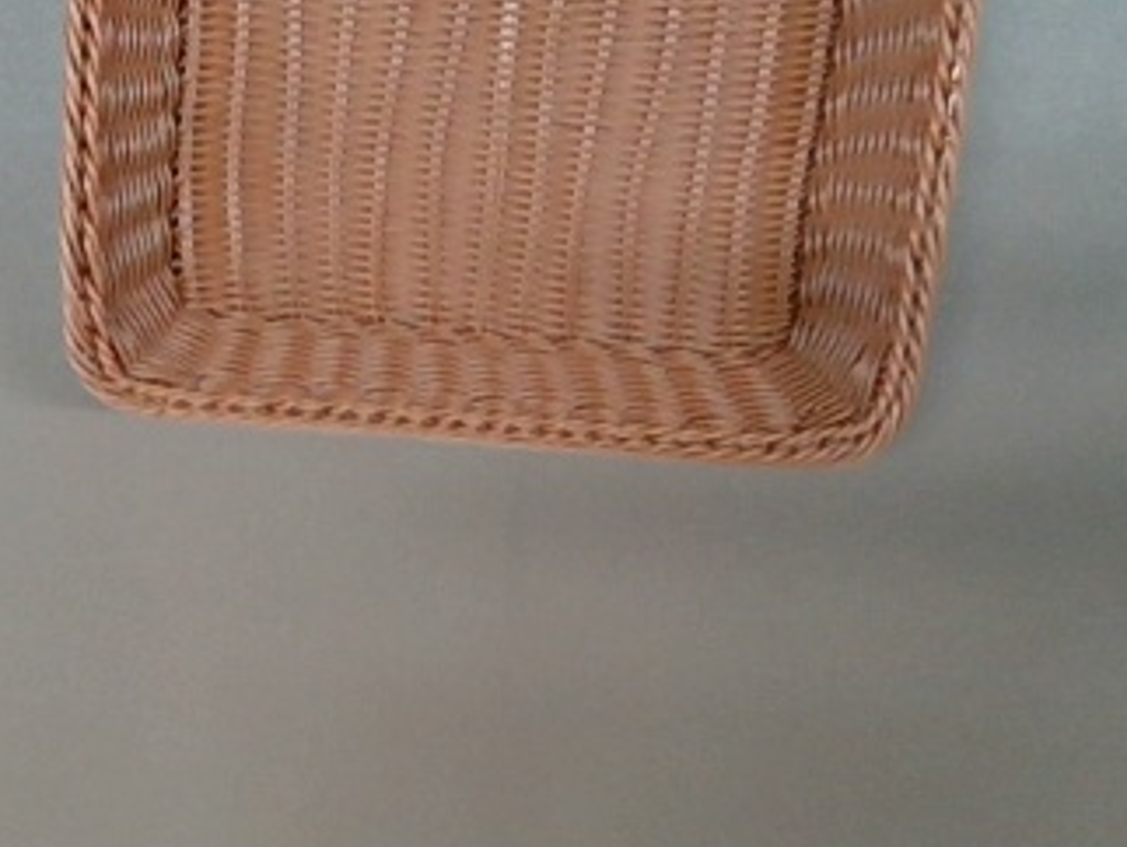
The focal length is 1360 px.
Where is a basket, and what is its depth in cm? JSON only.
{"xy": [505, 117], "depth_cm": 57.9}
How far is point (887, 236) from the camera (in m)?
0.545
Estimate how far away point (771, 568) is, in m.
0.632
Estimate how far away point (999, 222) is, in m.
0.597
